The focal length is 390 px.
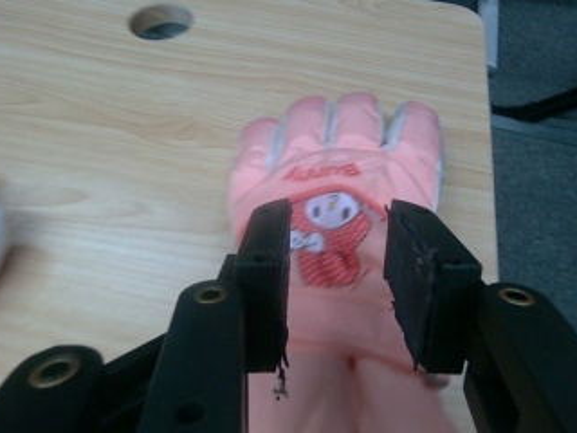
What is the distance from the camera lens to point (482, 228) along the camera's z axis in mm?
210

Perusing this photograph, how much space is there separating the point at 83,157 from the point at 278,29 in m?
0.172

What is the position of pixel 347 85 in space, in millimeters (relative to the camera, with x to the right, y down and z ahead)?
(41, -90, 269)

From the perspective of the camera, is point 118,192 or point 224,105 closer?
point 118,192

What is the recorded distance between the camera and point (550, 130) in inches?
41.78

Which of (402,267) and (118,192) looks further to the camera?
(118,192)

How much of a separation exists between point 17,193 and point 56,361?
0.203 m

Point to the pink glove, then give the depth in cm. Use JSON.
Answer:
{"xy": [334, 217], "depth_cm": 16.1}

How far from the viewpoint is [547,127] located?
1.069m

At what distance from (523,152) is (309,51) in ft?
3.136

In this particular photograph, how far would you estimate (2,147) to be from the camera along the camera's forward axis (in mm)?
239

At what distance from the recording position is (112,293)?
0.625ft

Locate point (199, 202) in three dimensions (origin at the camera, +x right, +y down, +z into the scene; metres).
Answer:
(-0.049, -0.008, 0.218)

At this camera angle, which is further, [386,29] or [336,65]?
[386,29]

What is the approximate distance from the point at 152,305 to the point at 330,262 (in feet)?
0.300

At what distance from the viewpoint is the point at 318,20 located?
30.9 centimetres

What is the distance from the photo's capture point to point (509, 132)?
1057 mm

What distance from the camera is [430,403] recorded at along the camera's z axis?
120 millimetres
